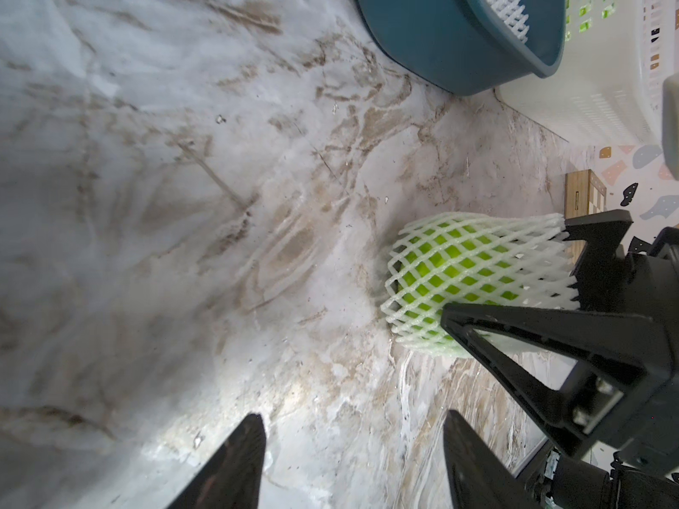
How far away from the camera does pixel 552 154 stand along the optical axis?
38.0 cm

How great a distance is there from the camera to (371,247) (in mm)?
176

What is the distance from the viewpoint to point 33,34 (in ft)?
0.31

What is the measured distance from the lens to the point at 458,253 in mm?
151

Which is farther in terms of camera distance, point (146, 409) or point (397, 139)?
point (397, 139)

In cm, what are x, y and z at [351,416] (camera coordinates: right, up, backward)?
(0.8, -9.0, -16.6)

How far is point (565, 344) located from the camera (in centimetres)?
11.3

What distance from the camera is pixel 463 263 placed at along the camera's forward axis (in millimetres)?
149

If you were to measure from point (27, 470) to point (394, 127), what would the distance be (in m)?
0.21

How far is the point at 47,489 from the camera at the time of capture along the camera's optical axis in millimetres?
92

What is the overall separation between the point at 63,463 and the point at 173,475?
35 mm

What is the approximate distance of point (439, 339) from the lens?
16.0cm

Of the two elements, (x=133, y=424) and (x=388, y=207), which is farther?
(x=388, y=207)

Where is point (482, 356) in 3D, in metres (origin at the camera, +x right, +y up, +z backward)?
(0.072, -0.048, -0.137)

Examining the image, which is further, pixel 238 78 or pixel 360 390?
pixel 360 390

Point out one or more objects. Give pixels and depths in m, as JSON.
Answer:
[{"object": "dark blue tub", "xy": [460, 53], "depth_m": 0.164}]

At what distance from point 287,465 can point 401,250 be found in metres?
0.12

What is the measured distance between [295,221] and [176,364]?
7.6 centimetres
